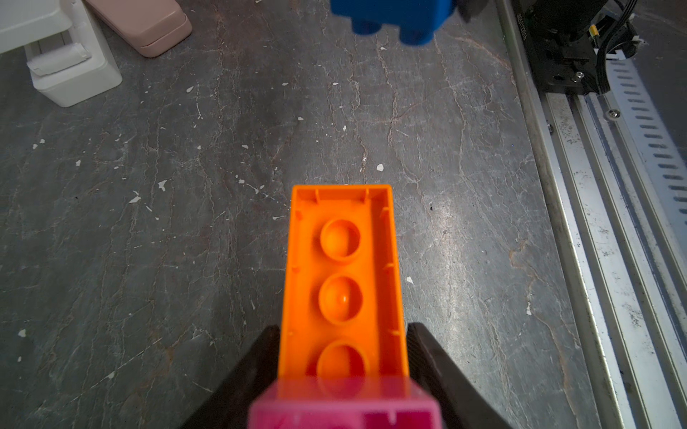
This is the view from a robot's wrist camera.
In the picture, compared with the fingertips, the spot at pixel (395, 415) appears lower.
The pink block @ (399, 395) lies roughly 0.047 metres from the fingertips.
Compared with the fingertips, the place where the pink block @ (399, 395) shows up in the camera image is lower.
